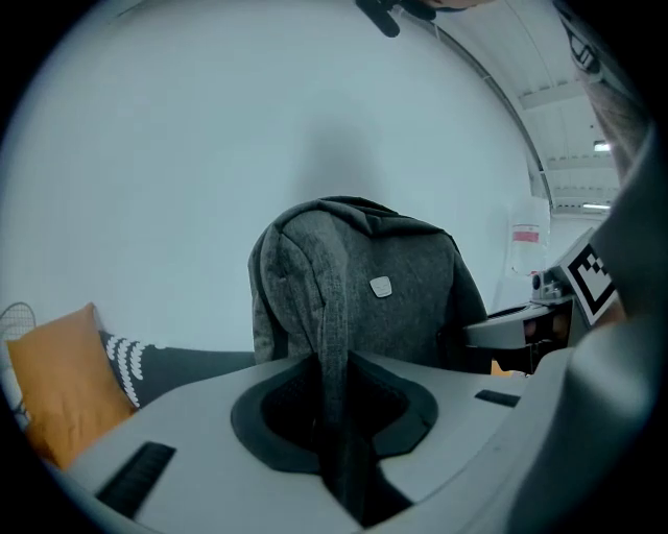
Based on this photo, what's the distance between the spot at pixel 397,126 and the spot at pixel 349,127? Answer in centimeters.

Roughly 18.9 centimeters in a straight line.

does the spot at pixel 397,126 exceed 20 centimeters in distance from the camera
True or false?

true

Camera-to-spot at pixel 242,276 range? Answer in centimeters.

I'd estimate 34.8 centimeters.

I need to know which of the spot at pixel 349,127 and the spot at pixel 188,291 is farther from the camera.

The more distant is the spot at pixel 349,127.

Could you estimate how far the spot at pixel 332,188 is from the camera? Answer in centimeters.

Approximately 38.0 centimeters.

distance from camera to the spot at pixel 246,297? Answer in centimeters.

35.8 centimeters from the camera.

